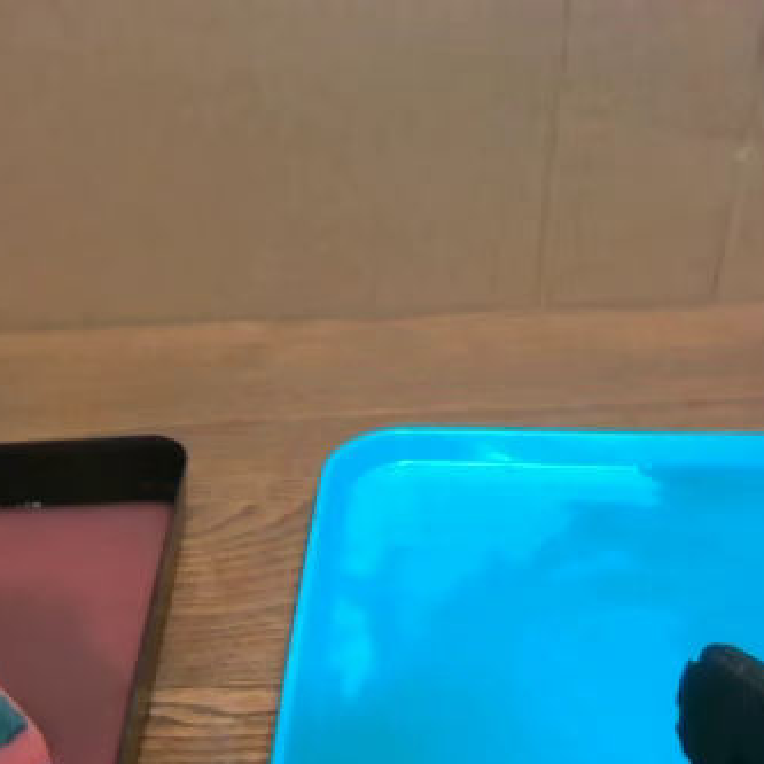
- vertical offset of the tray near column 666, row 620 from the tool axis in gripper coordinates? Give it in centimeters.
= down by 14.3
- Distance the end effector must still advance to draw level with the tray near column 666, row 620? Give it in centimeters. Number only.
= 17.3
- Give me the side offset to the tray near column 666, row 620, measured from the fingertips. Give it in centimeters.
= right by 14.4
